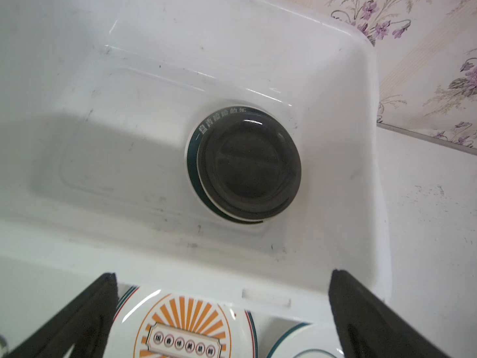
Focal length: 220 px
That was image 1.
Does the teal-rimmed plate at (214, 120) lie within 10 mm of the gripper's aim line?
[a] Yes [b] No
b
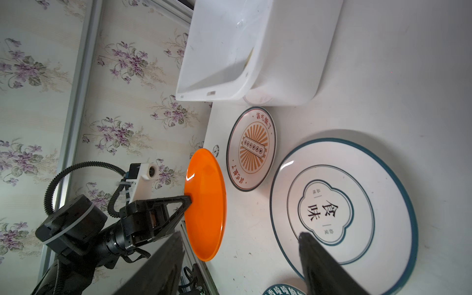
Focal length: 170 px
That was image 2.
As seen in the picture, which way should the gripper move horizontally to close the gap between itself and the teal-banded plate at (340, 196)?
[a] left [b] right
b
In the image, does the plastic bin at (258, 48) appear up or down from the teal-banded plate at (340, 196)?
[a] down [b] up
b
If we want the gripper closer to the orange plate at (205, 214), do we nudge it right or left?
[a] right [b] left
b
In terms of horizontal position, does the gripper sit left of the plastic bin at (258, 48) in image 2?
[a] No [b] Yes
b
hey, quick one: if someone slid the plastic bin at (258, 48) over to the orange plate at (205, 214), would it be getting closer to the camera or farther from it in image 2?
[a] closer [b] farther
b
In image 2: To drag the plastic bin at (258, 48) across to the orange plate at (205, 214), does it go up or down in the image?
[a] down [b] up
a
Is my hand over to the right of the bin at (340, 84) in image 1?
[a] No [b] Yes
a
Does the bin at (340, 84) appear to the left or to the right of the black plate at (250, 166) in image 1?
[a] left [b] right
b
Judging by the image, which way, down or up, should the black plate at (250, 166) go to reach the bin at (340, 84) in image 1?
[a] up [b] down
a
